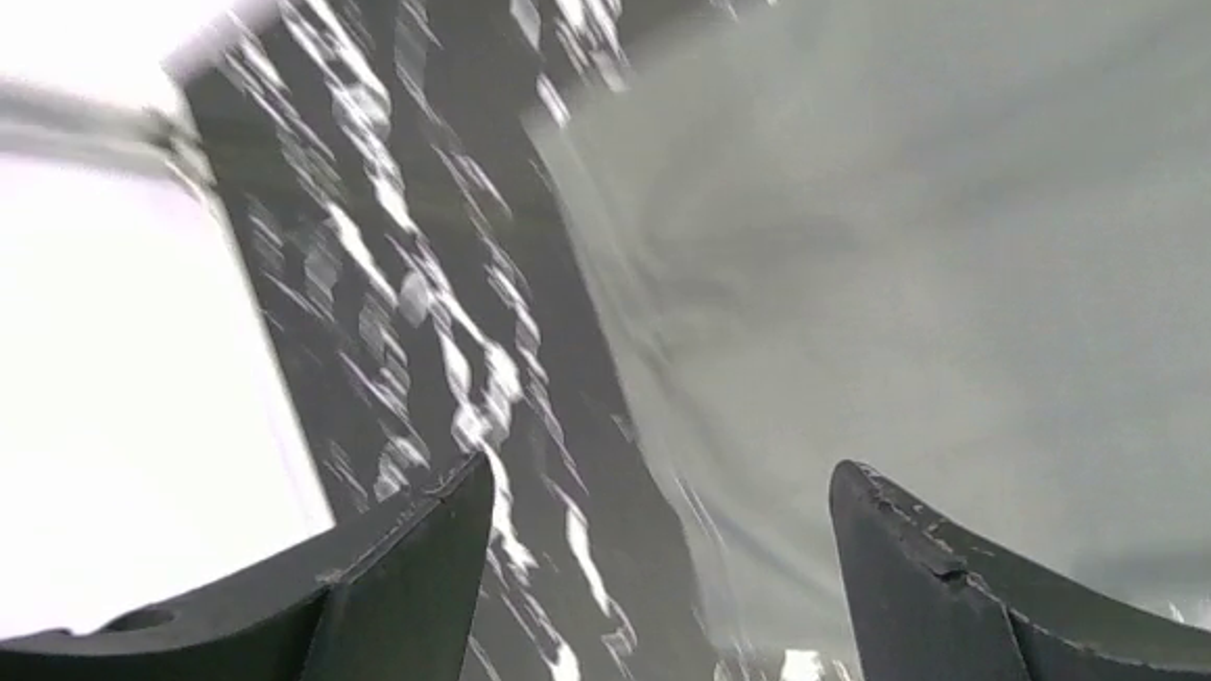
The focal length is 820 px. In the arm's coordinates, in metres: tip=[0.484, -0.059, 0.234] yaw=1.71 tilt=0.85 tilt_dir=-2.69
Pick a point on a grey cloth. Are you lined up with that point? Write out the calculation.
Grey cloth: at (971, 220)
Going straight down, the gripper lands at: (831, 390)
Error right in the picture ≈ 0.057 m
Error up in the picture ≈ 0.072 m
Picture right, in the arm's axes = (cos(yaw), sin(yaw)) = (cos(1.71), sin(1.71)) = (-0.139, 0.990)
Picture up, in the arm's axes = (-sin(yaw), cos(yaw)) = (-0.990, -0.139)
Move = error right × picture right + error up × picture up = 0.057 × (-0.139, 0.990) + 0.072 × (-0.990, -0.139) = (-0.079, 0.046) m
Goal = tip + move = (0.484, -0.059) + (-0.079, 0.046) = (0.405, -0.013) m
Distance to move = √((-0.079)² + 0.046²) = 0.091 m
Lined up (within 0.02 m)? 0.091 ≥ 0.02, so no
